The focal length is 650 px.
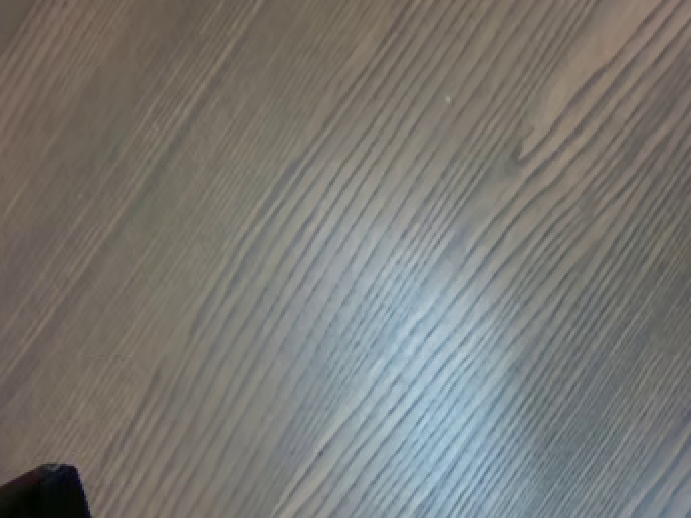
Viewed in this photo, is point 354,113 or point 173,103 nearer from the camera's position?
point 354,113

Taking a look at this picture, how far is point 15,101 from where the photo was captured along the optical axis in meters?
0.503

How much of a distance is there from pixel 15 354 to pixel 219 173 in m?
0.199

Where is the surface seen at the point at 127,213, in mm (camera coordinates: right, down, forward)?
(-151, -31, 464)

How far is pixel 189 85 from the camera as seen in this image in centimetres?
46.2

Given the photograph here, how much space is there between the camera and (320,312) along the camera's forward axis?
415mm

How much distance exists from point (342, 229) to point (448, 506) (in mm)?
180

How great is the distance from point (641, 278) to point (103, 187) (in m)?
0.363

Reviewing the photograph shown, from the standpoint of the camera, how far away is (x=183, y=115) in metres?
0.460

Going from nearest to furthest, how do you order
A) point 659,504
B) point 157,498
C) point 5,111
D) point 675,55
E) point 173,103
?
point 659,504, point 675,55, point 157,498, point 173,103, point 5,111

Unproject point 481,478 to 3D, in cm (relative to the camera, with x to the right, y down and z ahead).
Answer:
(8.0, 12.9, 37.5)

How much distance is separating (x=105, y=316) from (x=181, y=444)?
10.4 cm

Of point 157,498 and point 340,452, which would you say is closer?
point 340,452

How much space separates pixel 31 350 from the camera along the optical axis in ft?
1.553

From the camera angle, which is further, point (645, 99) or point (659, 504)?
point (645, 99)

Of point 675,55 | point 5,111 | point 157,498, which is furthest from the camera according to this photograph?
point 5,111

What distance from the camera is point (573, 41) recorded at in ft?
1.279

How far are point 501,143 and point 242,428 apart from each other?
24.3 centimetres

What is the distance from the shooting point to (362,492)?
394 millimetres

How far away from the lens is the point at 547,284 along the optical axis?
1.238 ft

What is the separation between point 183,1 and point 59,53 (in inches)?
4.15

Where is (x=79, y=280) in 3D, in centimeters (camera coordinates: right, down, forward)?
(-18.6, 1.5, 46.9)

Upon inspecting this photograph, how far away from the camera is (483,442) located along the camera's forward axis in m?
0.377
